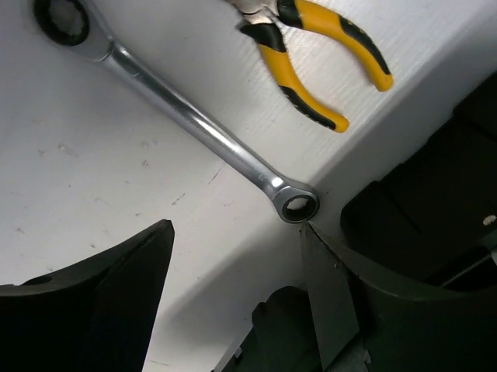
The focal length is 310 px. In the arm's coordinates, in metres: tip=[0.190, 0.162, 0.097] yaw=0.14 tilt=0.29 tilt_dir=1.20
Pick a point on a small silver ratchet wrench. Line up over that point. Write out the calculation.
Small silver ratchet wrench: at (74, 26)
Spot straight below the gripper: (222, 141)
Offset right in the image ≈ -0.079 m
Offset up in the image ≈ 0.076 m
Image right, in the arm's axes = (cos(yaw), sin(yaw)) = (cos(0.14), sin(0.14)) = (0.990, 0.140)
Image up, in the arm's axes = (-sin(yaw), cos(yaw)) = (-0.140, 0.990)
Move = offset right × image right + offset up × image up = -0.079 × (0.990, 0.140) + 0.076 × (-0.140, 0.990) = (-0.089, 0.064) m
New position = tip + move = (0.190, 0.162) + (-0.089, 0.064) = (0.101, 0.226) m
Length of the move = √((-0.089)² + 0.064²) = 0.110 m
Lined up already (within 0.02 m)? 0.110 ≥ 0.02, so no
